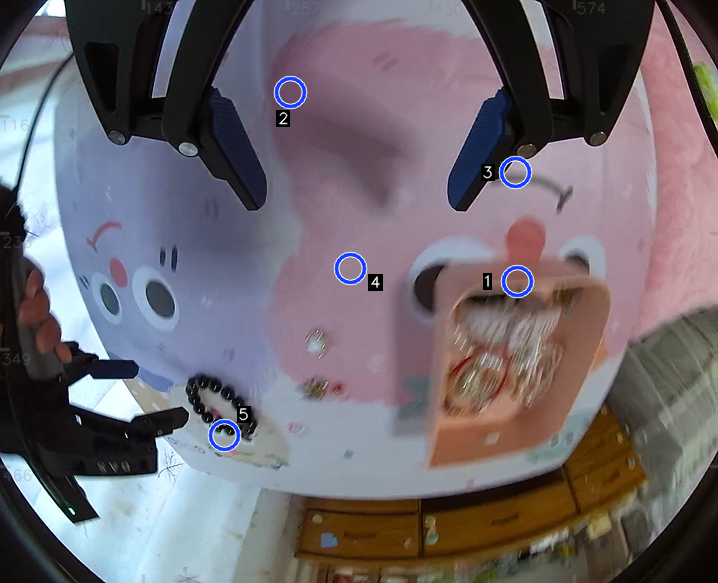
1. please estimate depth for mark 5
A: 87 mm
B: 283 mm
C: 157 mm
B
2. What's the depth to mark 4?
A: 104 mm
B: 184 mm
B
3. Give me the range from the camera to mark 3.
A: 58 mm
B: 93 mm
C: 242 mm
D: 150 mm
D
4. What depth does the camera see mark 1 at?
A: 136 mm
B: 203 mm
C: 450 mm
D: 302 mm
A
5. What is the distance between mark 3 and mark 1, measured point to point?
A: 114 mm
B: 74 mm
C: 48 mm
B
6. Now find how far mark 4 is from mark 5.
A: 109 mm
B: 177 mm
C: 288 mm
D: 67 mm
C
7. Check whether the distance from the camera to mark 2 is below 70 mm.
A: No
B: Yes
A
